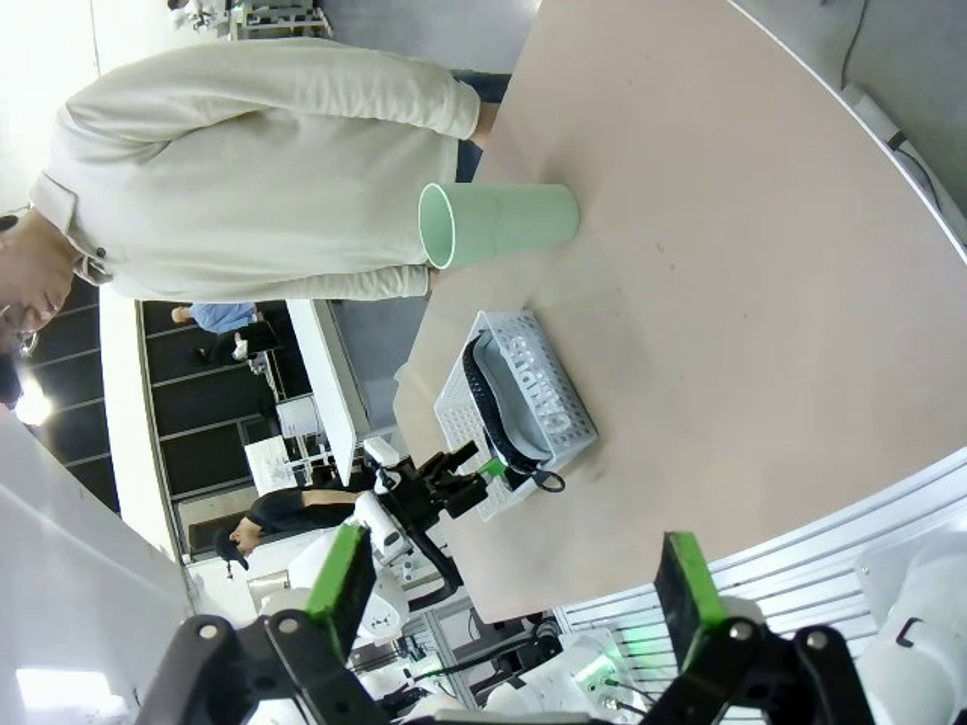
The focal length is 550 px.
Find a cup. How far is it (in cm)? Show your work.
Pixel: (499, 225)
Opposite edges: (499, 185), (499, 256)
Apparent span = 256 − 185 = 71 px
Real span ≈ 6.8 cm
Depth = focal length × real span / apparent span = 550 × 6.8 / 71 = 52.7 cm
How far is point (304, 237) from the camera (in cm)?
74.9
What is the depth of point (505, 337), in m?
0.62
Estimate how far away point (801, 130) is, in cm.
32.3
